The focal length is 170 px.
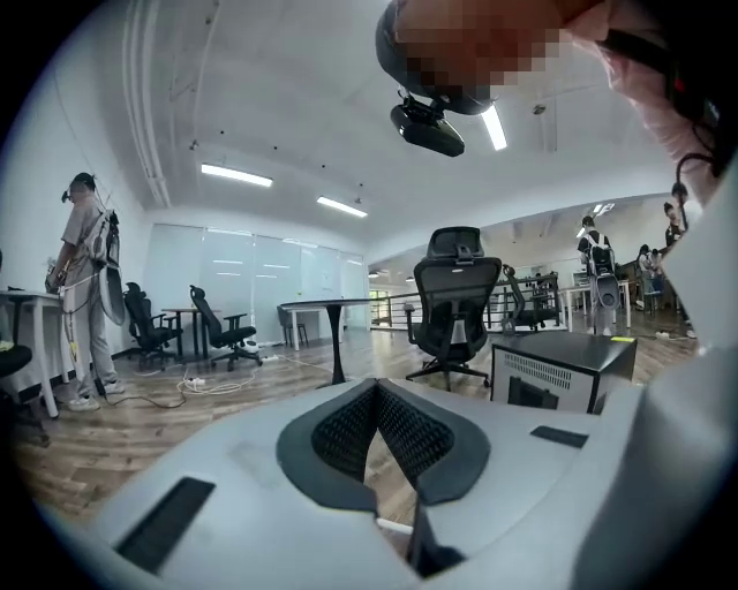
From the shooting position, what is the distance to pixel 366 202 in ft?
14.887

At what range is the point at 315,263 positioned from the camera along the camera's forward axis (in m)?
4.312

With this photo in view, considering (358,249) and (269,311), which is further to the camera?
(358,249)

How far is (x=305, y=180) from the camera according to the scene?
3.357 meters

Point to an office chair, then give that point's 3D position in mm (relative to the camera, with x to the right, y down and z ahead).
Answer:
[452,294], at (471, 5, 994)

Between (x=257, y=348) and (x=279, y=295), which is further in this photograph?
(x=279, y=295)

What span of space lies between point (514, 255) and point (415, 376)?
547.0 centimetres

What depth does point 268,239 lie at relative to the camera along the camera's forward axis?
3.494 m

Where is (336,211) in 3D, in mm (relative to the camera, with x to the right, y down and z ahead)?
(-1126, -2449, 4833)

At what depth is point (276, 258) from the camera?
3.602m

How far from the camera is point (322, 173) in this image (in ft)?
11.029

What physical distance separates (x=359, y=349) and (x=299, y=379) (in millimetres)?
1342

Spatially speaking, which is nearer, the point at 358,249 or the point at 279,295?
the point at 279,295

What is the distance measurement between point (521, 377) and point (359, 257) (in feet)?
17.338

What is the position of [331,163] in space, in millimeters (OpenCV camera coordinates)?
(-916, -2820, 3182)

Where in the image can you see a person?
(87, 288)

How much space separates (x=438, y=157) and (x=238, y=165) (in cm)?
415.7

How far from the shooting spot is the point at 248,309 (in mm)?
3085

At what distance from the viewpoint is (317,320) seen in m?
4.132
